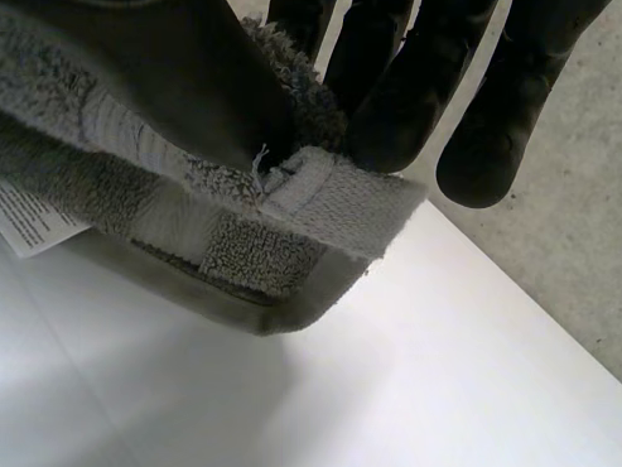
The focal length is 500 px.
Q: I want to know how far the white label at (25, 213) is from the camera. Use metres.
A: 0.225 metres
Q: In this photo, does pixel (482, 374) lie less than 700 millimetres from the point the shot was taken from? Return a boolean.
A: True
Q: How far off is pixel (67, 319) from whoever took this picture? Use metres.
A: 0.201 metres
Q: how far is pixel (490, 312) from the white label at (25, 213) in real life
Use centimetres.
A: 40.9 centimetres
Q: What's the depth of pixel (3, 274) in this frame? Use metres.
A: 0.198 metres
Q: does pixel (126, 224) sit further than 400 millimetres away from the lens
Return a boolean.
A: False
